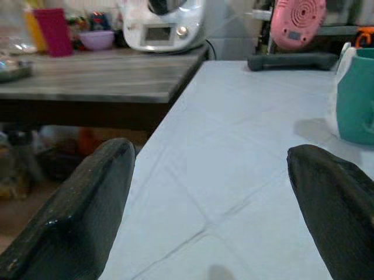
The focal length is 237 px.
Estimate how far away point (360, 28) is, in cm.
57.3
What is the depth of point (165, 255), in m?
0.150
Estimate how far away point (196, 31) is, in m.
0.761
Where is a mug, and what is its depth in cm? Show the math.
Location: (357, 101)
Edge pixels: (350, 46), (350, 141)
Size in the image = 141 − 46 = 95 px
Physical size ≈ 10.2 cm
Depth = focal length × physical size ÷ size in the image = 237 × 10.2 ÷ 95 = 25.4 cm
